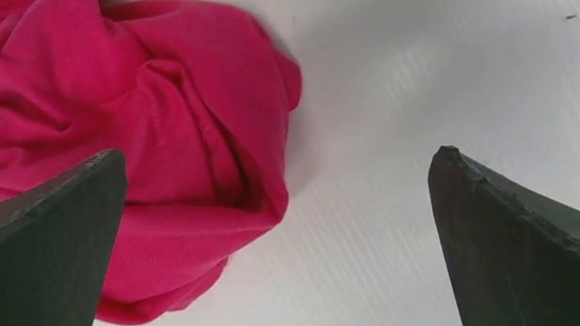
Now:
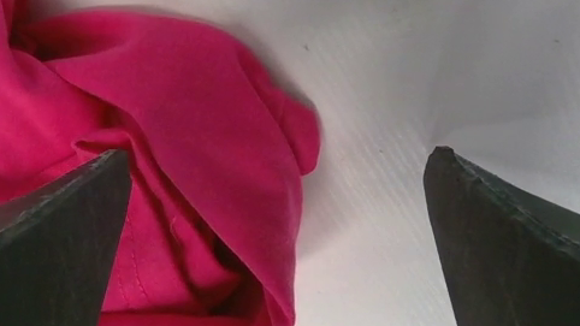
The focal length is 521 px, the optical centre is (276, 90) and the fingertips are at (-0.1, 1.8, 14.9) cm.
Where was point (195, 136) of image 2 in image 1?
[225, 65]
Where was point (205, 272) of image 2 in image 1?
[224, 170]
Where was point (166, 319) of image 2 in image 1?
[193, 208]
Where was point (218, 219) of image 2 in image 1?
[237, 126]
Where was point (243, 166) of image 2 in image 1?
[255, 89]
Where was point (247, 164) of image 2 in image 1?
[257, 87]
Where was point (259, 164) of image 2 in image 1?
[266, 89]
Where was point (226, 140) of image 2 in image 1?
[245, 70]
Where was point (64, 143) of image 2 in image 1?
[124, 80]
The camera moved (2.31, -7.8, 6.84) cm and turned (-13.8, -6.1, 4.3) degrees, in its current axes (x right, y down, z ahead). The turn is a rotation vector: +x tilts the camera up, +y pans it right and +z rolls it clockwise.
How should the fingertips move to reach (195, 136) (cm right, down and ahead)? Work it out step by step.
Same point in image 1: (225, 65)
Lens distortion: small
With the camera's turn undone = (225, 65) rotated by (13.8, 6.1, -4.3) degrees = (273, -62)
Shift in y = -62 − 136 = -198 px
Pixels from centre = -62 − 90 = -152 px
Depth = (focal length × move down − pixels from centre × move ahead) ÷ shift = (521 × (-7.8) − (-152) × 6.84) ÷ (-198) = (-4063.8 − (-1039.68)) ÷ (-198) = -3024.12 ÷ (-198) = 15.3 cm
Right of the camera = (x − centre x) × depth ÷ focal length = (195 − 276) × 15.3 ÷ 521 = -2.4 cm
Down from the camera = (y − centre y) × depth ÷ focal length = (136 − 90) × 15.3 ÷ 521 = 1.4 cm
Offset = (right, down, depth) − fingertips = (-2.4, 1.4, 15.3) − (-0.1, 1.8, 14.9) = (-2.3, -0.4, 0.4) cm
Between the fingers? maybe
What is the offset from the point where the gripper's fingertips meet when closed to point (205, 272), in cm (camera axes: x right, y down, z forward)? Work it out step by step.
Same point in image 1: (224, 170)
Lens distortion: small
With the camera's turn undone = (224, 170) rotated by (13.8, 6.1, -4.3) degrees = (281, 45)
Shift in y = 45 − 272 = -227 px
Pixels from centre = 45 − 90 = -45 px
Depth = (focal length × move down − pixels from centre × move ahead) ÷ shift = (521 × (-7.8) − (-45) × 6.84) ÷ (-227) = (-4063.8 − (-307.8)) ÷ (-227) = -3756 ÷ (-227) = 16.5 cm
Right of the camera = (x − centre x) × depth ÷ focal length = (205 − 276) × 16.5 ÷ 521 = -2.2 cm
Down from the camera = (y − centre y) × depth ÷ focal length = (272 − 90) × 16.5 ÷ 521 = 5.8 cm
Offset = (right, down, depth) − fingertips = (-2.2, 5.8, 16.5) − (-0.1, 1.8, 14.9) = (-2.1, 4.0, 1.6) cm
Between the fingers? no
